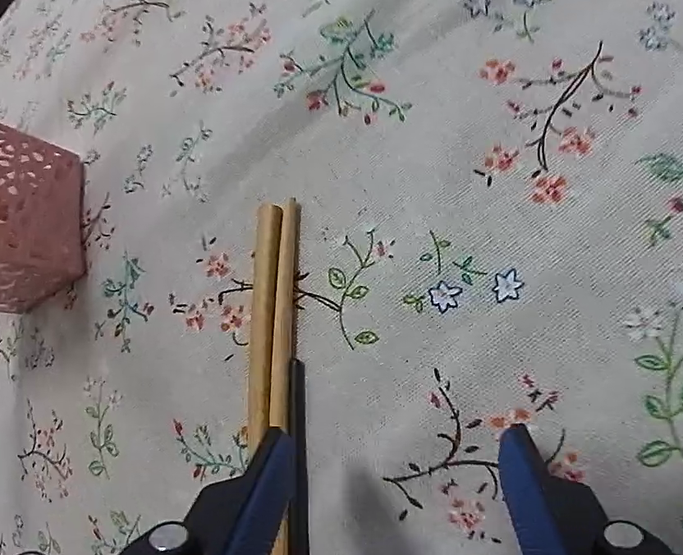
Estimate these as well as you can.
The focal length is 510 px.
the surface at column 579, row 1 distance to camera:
0.143 meters
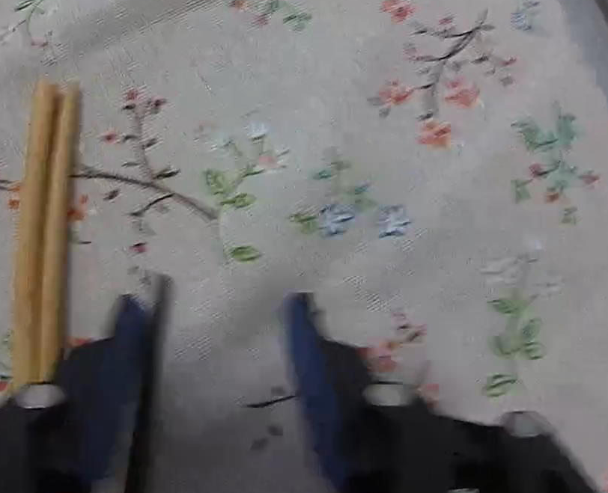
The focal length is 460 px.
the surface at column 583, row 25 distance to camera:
0.163 meters
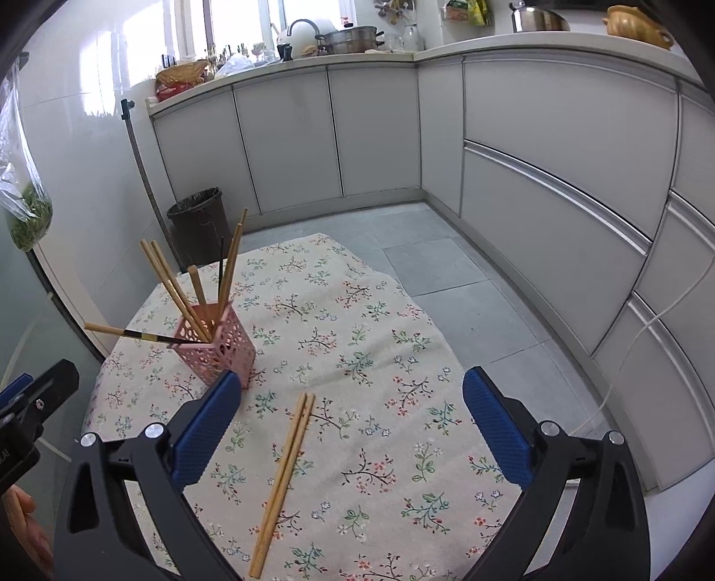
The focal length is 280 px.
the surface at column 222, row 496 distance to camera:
0.225 meters
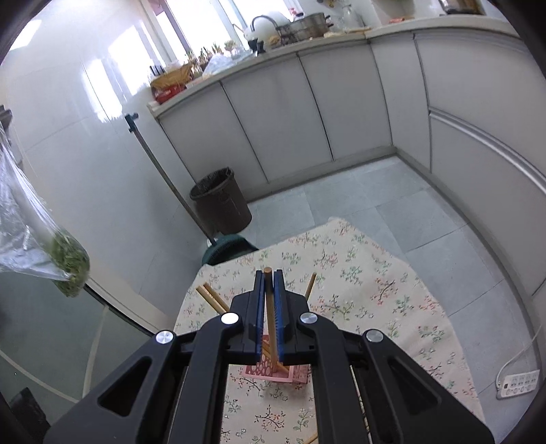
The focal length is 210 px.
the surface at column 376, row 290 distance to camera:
0.360 meters
